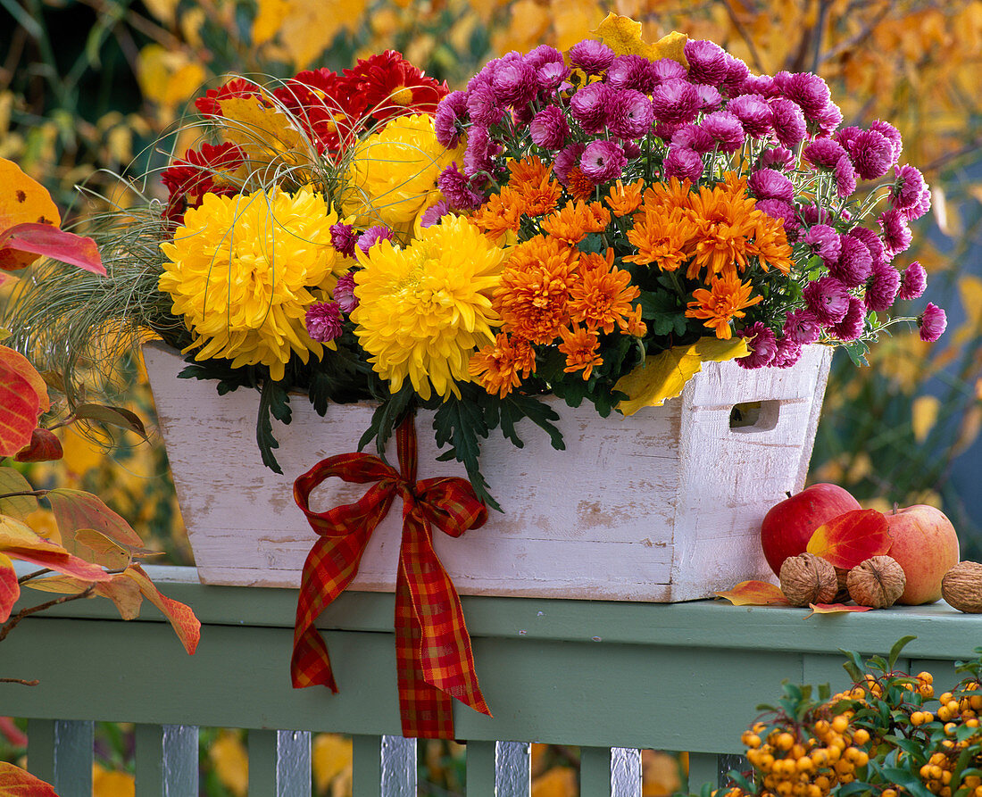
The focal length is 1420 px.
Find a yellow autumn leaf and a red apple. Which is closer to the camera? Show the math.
Yellow autumn leaf: at (673, 371), depth ≈ 91.1 cm
Red apple: at (801, 520), depth ≈ 100.3 cm
Compare the depths: 91.1 < 100.3
Closer to the camera: yellow autumn leaf
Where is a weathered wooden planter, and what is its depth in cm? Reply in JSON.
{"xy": [551, 501], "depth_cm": 99.2}
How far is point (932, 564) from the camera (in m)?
1.00
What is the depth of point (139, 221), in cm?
110.0
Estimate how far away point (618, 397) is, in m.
0.94
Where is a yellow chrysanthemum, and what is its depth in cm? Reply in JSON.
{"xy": [252, 275], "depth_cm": 95.0}
